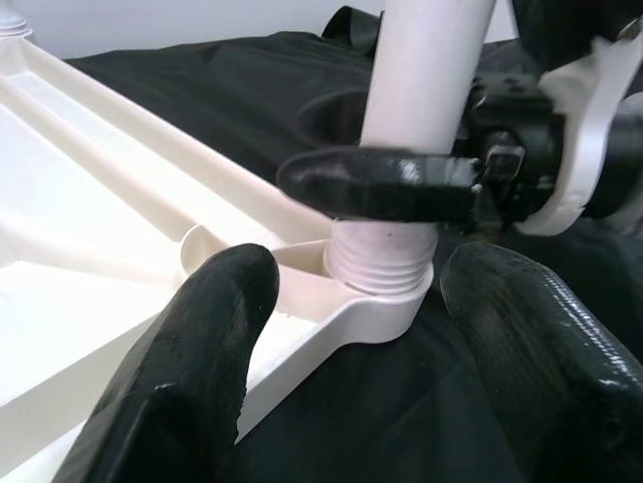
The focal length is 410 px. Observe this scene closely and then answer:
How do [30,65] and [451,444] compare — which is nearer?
[451,444]

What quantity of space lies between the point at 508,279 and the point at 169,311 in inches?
2.40

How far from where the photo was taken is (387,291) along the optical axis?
181 mm

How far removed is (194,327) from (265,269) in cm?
2.9

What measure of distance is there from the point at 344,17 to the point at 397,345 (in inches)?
20.53

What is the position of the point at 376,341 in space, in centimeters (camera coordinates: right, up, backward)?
(2.3, -4.8, -19.8)

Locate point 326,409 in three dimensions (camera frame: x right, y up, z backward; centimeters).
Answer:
(-0.2, -7.3, -17.6)

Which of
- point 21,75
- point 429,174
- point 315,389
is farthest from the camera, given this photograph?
point 21,75

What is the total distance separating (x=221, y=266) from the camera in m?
0.081

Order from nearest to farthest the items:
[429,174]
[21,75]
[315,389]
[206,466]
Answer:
[206,466], [429,174], [315,389], [21,75]

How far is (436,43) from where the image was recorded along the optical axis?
5.22 inches

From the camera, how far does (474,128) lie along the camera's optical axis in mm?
143

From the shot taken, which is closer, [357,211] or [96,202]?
[357,211]

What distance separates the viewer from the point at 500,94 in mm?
140

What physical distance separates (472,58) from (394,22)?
0.029m

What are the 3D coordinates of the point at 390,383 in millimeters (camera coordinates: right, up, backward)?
(28, -66, -189)

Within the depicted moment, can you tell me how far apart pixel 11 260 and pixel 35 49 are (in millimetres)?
241

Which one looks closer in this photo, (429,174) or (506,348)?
(506,348)

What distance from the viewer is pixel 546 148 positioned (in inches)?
5.25

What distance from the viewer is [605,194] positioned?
0.143 meters

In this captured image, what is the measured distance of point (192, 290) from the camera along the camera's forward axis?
73mm

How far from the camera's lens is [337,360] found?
0.639ft

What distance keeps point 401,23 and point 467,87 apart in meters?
0.032
